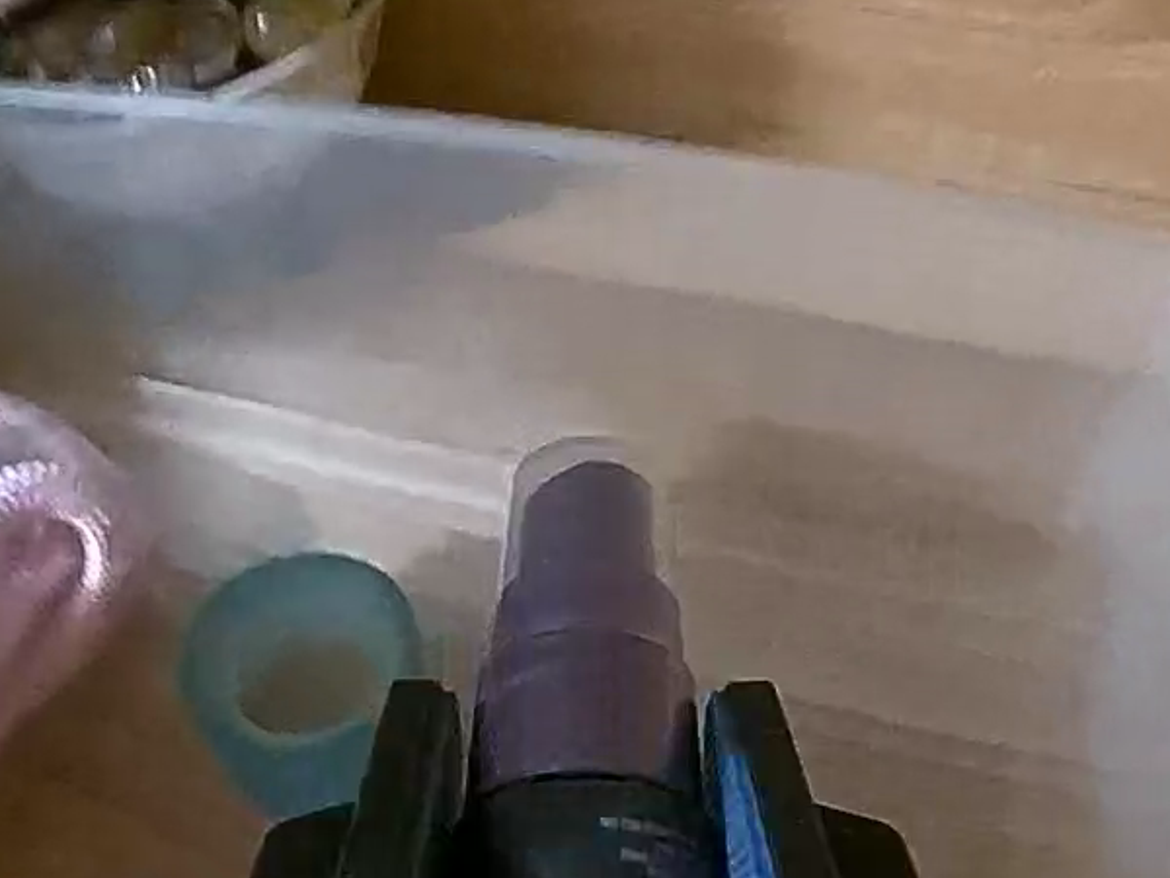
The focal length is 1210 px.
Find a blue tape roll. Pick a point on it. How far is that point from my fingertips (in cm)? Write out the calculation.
Where the fingertips would meet: pixel (577, 761), depth ≈ 12.9 cm
Blue tape roll: pixel (273, 633), depth ≈ 18.5 cm
Ahead = object depth − fingertip depth = 18.5 − 12.9 = 5.6 cm
Right of the fingertips ≈ -4.8 cm
Down from the fingertips ≈ -0.4 cm
Straight-line distance = √(ahead² + right² + down²) = √(5.6² + (-4.8)² + (-0.4)²) = 7.4 cm
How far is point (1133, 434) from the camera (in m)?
0.160
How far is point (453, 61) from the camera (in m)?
0.311
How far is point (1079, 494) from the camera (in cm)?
18.3
